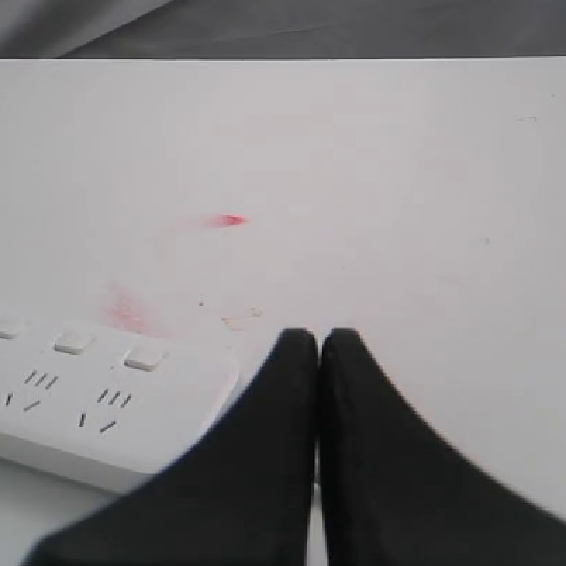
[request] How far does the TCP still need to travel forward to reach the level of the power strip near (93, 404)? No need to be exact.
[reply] about 0.16 m
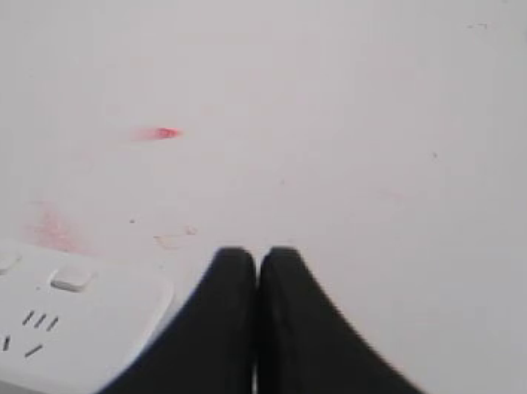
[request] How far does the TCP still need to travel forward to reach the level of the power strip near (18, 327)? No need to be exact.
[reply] about 0.16 m
